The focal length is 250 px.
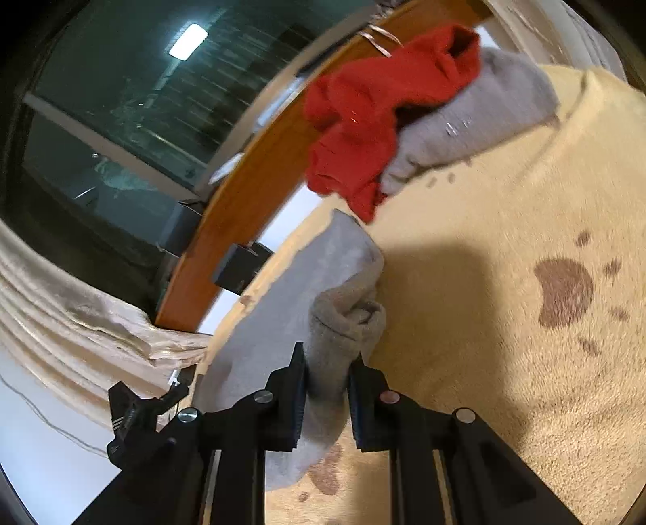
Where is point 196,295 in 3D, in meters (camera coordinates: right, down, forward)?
(-0.306, 0.028, 0.523)

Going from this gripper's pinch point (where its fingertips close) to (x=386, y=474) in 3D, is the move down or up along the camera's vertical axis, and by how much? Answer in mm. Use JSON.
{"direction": "down", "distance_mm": 74}

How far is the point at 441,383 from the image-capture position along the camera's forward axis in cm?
11.9

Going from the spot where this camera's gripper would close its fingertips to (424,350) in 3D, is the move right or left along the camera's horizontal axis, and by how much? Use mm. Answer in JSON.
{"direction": "right", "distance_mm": 58}

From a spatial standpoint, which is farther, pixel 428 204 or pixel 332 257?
pixel 332 257

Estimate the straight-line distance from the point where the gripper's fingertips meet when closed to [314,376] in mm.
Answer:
30

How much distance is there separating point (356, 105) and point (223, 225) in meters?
0.338

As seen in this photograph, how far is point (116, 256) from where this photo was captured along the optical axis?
0.648 m

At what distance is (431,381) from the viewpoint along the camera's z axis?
0.125 metres

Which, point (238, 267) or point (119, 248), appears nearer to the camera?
point (238, 267)

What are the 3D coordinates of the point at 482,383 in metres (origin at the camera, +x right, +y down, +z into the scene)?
(0.078, 0.050, 0.100)

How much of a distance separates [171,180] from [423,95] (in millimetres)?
531

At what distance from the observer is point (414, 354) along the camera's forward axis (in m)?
0.144

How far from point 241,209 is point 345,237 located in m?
0.261

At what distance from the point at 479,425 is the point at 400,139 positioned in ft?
0.733

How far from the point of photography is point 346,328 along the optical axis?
9.9 centimetres

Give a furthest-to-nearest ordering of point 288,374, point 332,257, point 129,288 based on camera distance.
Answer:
point 129,288 > point 332,257 > point 288,374

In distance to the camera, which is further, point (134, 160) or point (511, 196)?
point (134, 160)

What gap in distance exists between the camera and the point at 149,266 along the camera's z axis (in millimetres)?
730

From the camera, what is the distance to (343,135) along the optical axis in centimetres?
22.0

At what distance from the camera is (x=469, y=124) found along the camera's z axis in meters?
0.151

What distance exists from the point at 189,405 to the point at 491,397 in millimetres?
635

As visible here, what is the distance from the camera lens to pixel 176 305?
0.530 meters

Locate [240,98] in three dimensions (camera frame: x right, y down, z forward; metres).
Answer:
(-0.615, -1.301, 1.311)

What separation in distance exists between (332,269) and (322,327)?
0.151 metres

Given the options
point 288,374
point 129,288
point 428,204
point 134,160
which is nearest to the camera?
point 288,374

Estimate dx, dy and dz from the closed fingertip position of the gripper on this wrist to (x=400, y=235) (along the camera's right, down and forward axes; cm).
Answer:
(6.3, -7.9, 8.2)
